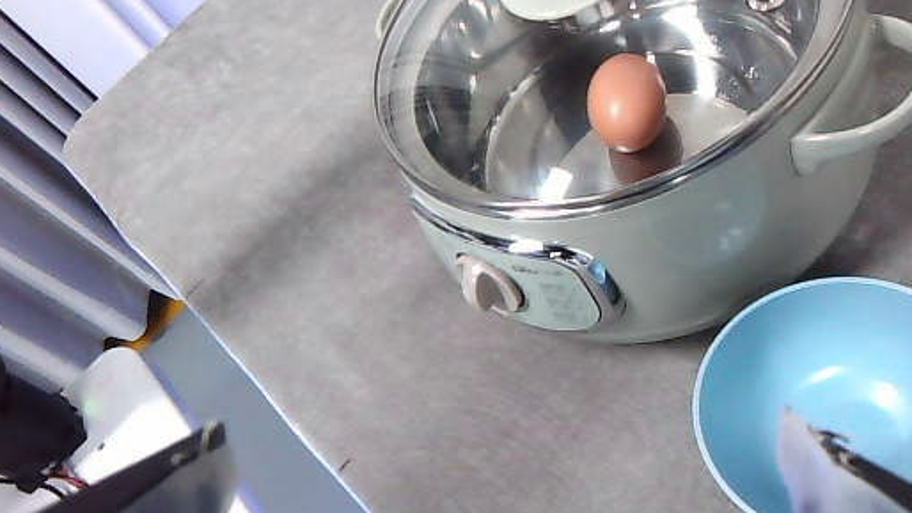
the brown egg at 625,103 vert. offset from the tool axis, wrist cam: 1.3 centimetres up.
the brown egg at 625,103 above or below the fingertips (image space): Above.
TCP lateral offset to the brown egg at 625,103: 5.9 centimetres right.
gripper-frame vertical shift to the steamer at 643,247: 3.5 centimetres down.
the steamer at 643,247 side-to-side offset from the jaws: 5.6 centimetres right.
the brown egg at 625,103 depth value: 41.6 centimetres.
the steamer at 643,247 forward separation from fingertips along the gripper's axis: 21.3 centimetres.
